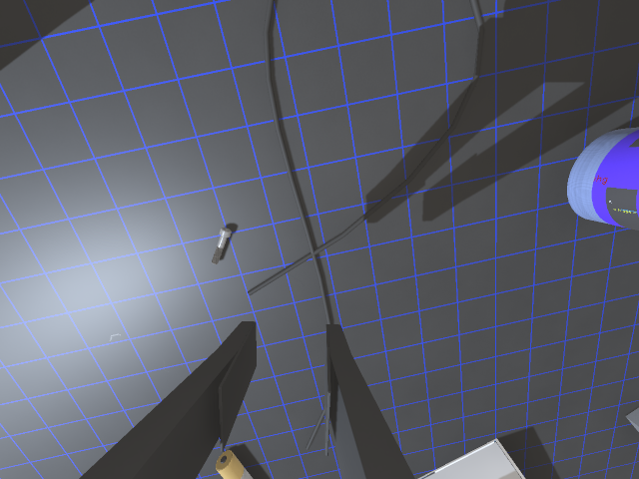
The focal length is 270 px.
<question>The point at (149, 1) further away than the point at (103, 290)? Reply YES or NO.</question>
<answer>NO</answer>
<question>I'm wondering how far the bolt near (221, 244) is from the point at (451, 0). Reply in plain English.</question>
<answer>I'd say 7.0 inches.</answer>
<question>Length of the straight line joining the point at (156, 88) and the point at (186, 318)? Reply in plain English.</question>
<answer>Somewhere around 5.3 inches.</answer>
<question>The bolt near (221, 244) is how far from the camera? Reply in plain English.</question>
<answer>Around 6.2 inches.</answer>
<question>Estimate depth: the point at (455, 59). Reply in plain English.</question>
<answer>Maybe 5.6 inches.</answer>
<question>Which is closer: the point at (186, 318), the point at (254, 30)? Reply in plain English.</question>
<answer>The point at (254, 30) sits closer.</answer>
